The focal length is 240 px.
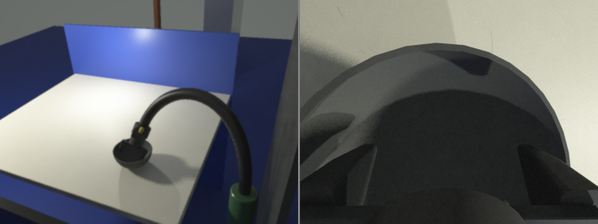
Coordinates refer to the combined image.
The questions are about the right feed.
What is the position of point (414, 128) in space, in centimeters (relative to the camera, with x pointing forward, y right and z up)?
(16.7, -2.3, -1.1)

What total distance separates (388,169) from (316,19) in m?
0.10

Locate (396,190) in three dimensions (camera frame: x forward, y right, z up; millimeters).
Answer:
(164, -35, -53)

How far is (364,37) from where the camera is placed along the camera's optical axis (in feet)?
0.51

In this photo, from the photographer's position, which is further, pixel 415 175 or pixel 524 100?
pixel 415 175

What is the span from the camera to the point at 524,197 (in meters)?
0.17

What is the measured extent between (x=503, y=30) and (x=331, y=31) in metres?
0.13

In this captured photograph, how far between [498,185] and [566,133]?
0.322ft

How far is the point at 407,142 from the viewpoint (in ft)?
0.54

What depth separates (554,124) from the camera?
13.7 cm

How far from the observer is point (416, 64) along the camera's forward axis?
12.2 cm

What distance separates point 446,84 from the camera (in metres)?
0.15

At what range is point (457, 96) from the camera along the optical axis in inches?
6.22

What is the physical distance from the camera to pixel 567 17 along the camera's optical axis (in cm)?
22.3

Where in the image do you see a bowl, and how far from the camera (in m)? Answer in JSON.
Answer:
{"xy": [415, 129], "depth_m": 0.167}

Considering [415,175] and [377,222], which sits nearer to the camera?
[377,222]

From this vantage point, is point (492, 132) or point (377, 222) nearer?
point (377, 222)

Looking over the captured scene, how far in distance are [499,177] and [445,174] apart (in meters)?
0.04
